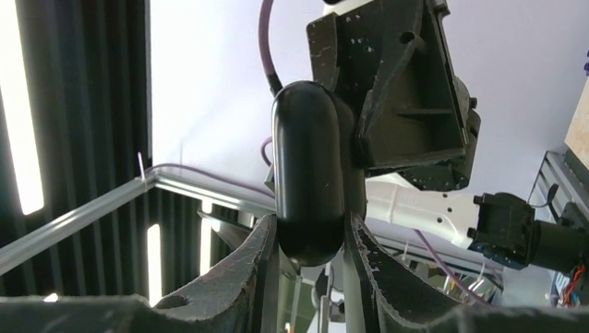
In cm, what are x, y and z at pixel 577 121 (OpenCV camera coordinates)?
(48.0, -7.7, 63.7)

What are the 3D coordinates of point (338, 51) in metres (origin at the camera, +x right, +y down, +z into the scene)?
(0.025, -0.066, 0.226)

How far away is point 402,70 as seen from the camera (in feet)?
0.61

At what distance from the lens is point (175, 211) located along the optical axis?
3.45 m

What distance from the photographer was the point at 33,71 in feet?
6.58

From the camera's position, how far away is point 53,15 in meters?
2.01

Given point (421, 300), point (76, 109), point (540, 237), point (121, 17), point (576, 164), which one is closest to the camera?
point (421, 300)

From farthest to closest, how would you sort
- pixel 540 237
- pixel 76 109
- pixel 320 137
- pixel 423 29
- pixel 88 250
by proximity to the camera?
pixel 88 250 → pixel 76 109 → pixel 540 237 → pixel 423 29 → pixel 320 137

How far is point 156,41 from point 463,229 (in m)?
0.82

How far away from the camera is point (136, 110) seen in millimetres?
2682

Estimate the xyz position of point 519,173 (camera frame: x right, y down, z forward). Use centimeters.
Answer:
(46.2, 1.5, 78.4)

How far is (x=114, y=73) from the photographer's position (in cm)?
247.1

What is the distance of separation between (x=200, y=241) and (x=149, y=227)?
0.78 m

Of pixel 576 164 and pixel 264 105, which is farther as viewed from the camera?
pixel 264 105

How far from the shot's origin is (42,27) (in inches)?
78.38

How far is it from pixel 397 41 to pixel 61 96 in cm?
233.3

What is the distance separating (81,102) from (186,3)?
1654 mm

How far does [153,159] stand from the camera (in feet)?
3.69

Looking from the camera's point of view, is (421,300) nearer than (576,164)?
Yes

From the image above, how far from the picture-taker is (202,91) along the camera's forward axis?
3.237 ft

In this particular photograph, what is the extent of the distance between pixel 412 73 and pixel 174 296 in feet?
0.56

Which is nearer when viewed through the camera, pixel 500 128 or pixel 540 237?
pixel 540 237

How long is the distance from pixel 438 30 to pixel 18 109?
2.19 m
